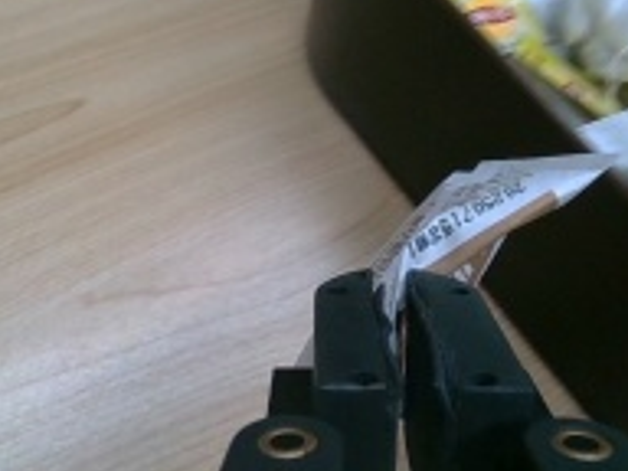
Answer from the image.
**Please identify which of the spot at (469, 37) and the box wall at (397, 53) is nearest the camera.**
The spot at (469, 37).

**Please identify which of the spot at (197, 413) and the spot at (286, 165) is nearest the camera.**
The spot at (197, 413).

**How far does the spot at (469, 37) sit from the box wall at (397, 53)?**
2.7 centimetres.

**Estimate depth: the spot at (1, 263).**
17.6 centimetres.

